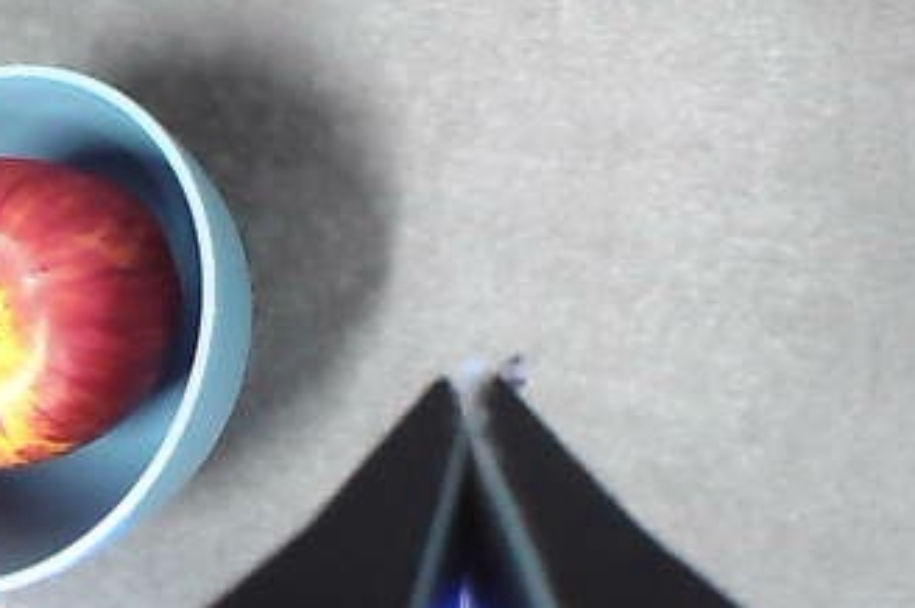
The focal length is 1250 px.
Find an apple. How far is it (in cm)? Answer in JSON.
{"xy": [9, 297], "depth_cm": 28.0}
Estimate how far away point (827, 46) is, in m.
0.302
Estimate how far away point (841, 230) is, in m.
0.292
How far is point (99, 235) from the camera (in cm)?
28.7
